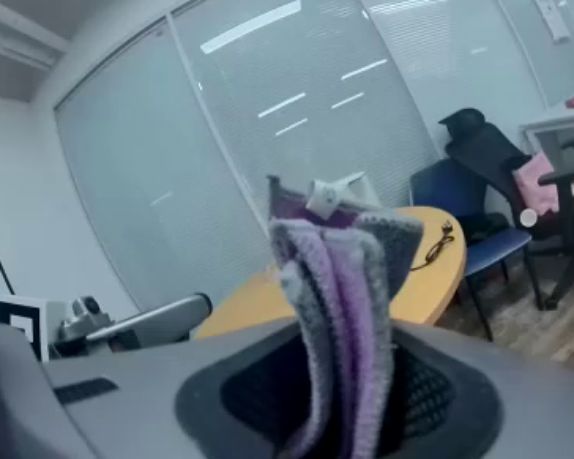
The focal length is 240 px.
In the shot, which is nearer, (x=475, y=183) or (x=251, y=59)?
(x=475, y=183)

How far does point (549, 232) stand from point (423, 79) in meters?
1.061

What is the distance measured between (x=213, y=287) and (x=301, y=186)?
0.799 m

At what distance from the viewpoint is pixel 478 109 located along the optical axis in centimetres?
101.8

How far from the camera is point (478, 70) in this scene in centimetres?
94.9

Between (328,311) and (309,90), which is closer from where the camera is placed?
(328,311)

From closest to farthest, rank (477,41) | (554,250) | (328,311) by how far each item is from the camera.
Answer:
1. (328,311)
2. (554,250)
3. (477,41)

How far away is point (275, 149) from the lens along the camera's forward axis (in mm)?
1237

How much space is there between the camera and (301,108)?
1.165 metres

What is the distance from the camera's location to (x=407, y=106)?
1087 mm

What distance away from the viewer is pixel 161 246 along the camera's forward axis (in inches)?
56.40

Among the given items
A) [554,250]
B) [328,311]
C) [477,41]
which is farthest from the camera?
[477,41]

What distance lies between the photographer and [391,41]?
99.5 cm

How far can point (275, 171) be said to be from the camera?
126.6 centimetres

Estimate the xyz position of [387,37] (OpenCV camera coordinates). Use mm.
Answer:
(516, -1085, 991)

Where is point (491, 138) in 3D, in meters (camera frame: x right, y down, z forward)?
(1.097, -0.482, 0.922)

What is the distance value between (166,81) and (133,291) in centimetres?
131.4

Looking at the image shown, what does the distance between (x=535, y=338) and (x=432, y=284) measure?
2.885ft

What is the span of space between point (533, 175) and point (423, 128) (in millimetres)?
646

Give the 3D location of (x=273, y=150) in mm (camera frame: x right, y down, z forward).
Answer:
(-81, -417, 1240)

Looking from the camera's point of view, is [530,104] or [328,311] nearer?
[328,311]

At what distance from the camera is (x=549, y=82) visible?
33.45 inches

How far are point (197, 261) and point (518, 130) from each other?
7.260 feet
